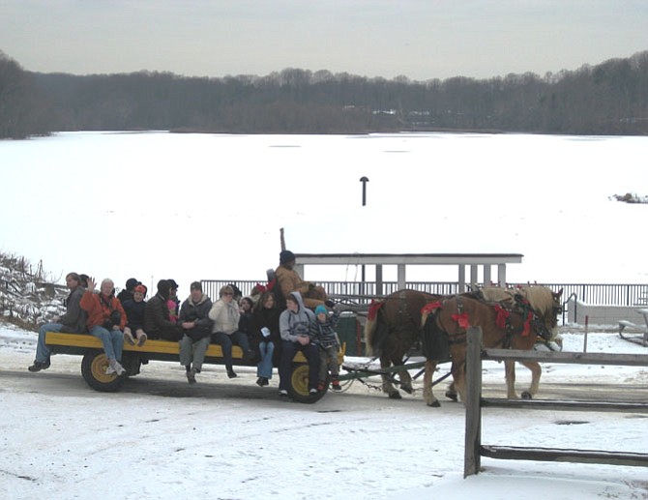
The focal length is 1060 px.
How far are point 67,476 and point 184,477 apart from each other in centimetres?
97

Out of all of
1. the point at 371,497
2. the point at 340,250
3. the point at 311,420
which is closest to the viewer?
the point at 371,497

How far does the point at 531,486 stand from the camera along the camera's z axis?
766cm

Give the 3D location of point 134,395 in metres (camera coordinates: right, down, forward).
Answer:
(-2.19, 1.68, 12.34)

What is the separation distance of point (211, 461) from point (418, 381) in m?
6.75

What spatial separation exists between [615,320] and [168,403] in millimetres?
14814

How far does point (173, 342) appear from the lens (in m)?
12.6

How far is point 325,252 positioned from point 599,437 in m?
12.1

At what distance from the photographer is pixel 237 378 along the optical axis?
46.5 feet

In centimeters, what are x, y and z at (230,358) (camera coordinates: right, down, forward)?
(-110, 127, 1252)

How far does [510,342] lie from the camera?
12844 millimetres

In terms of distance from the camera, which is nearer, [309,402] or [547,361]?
[547,361]

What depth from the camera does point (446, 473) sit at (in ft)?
27.4

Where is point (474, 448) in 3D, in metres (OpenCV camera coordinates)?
(1.12, 1.47, 7.91)

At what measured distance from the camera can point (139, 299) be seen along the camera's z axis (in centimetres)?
1291

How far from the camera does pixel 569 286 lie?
2981 centimetres

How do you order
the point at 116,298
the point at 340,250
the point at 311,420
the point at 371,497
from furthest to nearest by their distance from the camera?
the point at 340,250 → the point at 116,298 → the point at 311,420 → the point at 371,497

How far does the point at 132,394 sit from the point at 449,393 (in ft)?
12.5

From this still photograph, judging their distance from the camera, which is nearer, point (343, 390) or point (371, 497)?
point (371, 497)

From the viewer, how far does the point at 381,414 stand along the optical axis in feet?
37.2

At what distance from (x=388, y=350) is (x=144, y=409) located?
344 centimetres

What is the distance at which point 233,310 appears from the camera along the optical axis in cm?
1266

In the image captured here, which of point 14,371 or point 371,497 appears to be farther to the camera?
point 14,371
